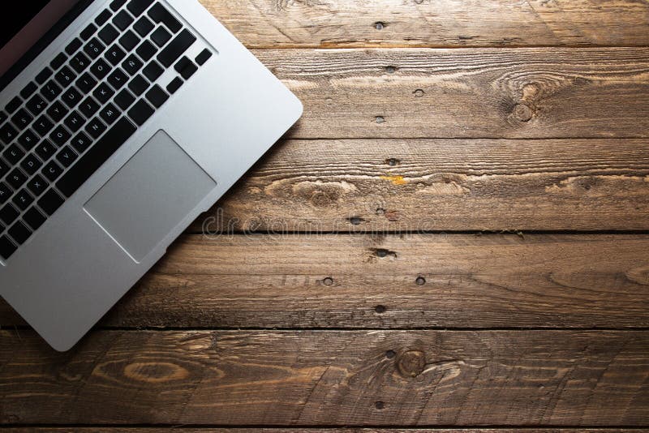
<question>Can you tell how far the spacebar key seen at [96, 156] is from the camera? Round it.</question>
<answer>79 cm</answer>
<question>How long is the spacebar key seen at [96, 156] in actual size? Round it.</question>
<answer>9 cm</answer>
